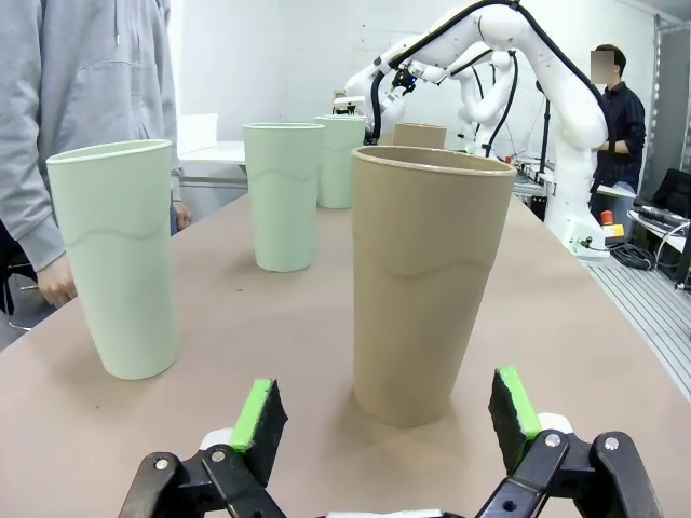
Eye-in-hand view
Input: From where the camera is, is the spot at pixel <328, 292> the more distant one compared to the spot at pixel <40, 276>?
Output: No
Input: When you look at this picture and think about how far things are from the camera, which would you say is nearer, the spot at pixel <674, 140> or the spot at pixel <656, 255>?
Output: spot at pixel <656, 255>
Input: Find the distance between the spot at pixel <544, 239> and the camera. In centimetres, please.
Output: 60.5
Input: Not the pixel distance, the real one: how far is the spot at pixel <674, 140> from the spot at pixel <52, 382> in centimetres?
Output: 430.4
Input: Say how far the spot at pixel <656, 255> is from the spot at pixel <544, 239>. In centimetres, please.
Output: 65.8
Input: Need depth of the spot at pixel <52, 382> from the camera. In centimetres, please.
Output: 22.9
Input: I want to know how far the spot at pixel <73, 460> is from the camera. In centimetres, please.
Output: 17.2
